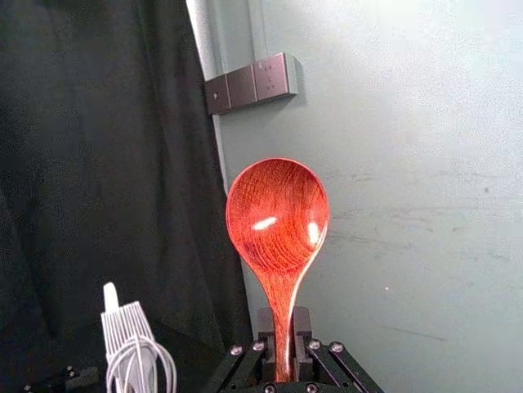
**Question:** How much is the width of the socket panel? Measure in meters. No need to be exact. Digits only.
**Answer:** 0.09

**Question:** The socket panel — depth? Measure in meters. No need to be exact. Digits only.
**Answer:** 0.75

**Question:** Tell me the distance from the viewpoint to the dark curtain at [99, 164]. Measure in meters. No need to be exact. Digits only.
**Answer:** 0.76

